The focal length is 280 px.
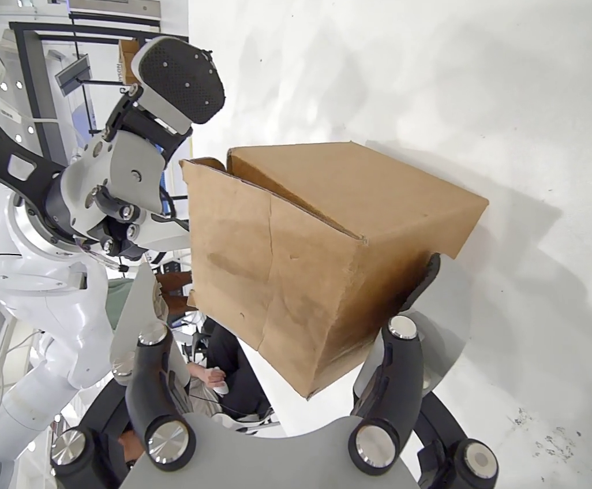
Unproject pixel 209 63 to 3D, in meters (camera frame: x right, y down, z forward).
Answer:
(-0.057, -0.117, 0.175)

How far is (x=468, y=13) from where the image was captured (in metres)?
0.107

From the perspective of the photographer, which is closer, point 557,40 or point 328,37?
point 557,40

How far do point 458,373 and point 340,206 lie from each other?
0.114 meters

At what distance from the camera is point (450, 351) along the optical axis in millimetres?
84

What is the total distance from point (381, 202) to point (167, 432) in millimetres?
88

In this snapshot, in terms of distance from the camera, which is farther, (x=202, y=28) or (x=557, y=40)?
(x=202, y=28)

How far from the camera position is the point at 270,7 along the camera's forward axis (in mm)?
228

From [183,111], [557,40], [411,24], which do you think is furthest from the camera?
[183,111]

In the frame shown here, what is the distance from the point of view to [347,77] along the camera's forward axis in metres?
0.170

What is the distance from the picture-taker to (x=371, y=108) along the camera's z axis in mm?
159

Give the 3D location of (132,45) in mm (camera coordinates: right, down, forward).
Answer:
(-599, -726, 961)

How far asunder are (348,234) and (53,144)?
1.284 metres

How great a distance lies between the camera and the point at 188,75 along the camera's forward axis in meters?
0.173

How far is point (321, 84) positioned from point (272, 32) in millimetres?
90

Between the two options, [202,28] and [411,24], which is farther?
[202,28]

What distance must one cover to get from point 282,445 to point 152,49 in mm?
203

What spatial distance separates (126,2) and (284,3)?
13.308 ft

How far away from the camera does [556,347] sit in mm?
99

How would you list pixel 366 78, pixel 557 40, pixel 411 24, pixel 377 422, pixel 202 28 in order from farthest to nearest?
pixel 202 28 > pixel 366 78 > pixel 411 24 > pixel 557 40 > pixel 377 422

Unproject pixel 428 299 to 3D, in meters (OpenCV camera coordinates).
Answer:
(0.042, 0.018, 0.089)

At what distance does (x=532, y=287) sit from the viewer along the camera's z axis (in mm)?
104

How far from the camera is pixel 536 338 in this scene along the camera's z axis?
10.4 cm
